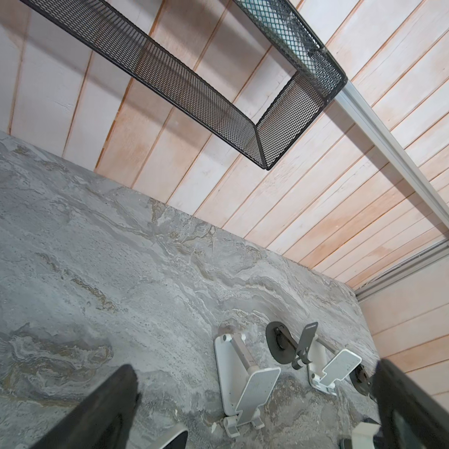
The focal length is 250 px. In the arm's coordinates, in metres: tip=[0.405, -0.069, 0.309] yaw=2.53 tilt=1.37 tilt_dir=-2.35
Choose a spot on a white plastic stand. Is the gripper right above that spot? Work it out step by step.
White plastic stand: at (248, 382)
Spot straight below the gripper: below the picture
Gap right in the picture ≈ 0.171 m
Gap up in the picture ≈ 0.097 m
Picture right, in the arm's axes = (cos(yaw), sin(yaw)) = (cos(2.53), sin(2.53)) = (-0.819, 0.574)
Picture up, in the arm's axes = (-sin(yaw), cos(yaw)) = (-0.574, -0.819)
Move = gap right × picture right + gap up × picture up = 0.171 × (-0.819, 0.574) + 0.097 × (-0.574, -0.819) = (-0.196, 0.019) m
New position = tip + move = (0.405, -0.069) + (-0.196, 0.019) = (0.209, -0.050) m
Distance to move = √((-0.196)² + 0.019²) = 0.197 m
Lined up (within 0.02 m)? 0.197 ≥ 0.02, so no
